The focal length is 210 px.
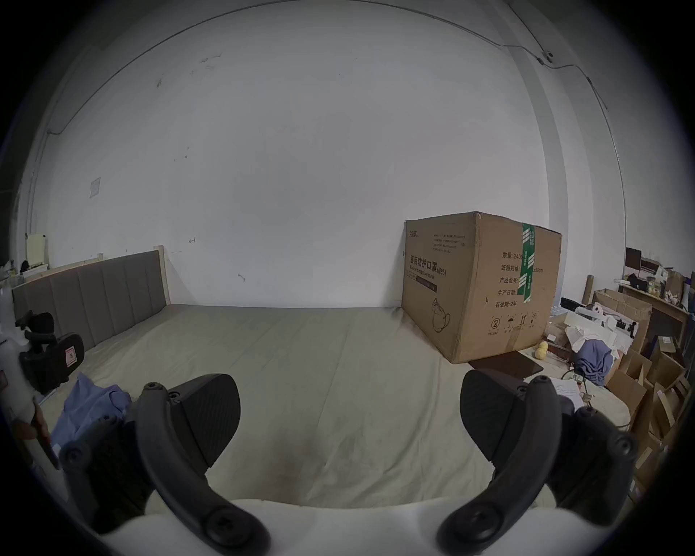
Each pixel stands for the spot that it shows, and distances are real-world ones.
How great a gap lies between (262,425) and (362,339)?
19.86 inches

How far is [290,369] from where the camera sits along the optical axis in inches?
22.56

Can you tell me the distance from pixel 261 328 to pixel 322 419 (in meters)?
0.552

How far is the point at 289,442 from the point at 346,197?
3.487 ft

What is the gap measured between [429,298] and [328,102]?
1.195 m

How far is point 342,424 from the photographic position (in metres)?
0.381

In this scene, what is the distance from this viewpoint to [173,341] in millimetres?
616

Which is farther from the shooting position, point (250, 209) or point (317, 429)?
point (250, 209)

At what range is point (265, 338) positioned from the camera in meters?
0.752

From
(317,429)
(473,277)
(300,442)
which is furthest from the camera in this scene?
(473,277)

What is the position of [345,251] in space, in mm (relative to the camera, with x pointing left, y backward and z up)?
(11, -1107, 146)

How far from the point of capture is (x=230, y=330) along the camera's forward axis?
785mm

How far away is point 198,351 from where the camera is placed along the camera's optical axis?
23.32 inches

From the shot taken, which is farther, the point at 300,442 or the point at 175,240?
the point at 175,240

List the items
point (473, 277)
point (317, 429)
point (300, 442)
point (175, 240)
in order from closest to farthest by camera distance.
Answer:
1. point (300, 442)
2. point (317, 429)
3. point (473, 277)
4. point (175, 240)

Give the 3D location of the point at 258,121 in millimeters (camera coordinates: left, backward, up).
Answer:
(511, -897, 907)

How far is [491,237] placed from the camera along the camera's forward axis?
1.695 ft

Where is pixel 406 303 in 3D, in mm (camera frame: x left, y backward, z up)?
(-326, -1095, -135)

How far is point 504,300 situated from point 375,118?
3.704ft

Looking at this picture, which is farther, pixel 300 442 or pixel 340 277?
pixel 340 277

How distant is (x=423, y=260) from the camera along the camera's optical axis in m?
0.887

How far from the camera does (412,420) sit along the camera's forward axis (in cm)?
38.6

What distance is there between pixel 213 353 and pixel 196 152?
46.00 inches
